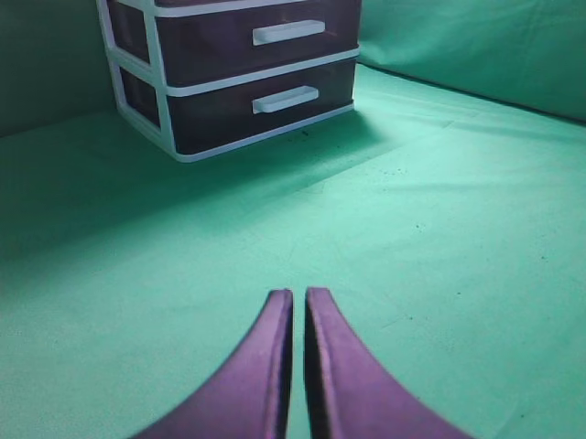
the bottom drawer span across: 78 mm
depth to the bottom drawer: 621 mm
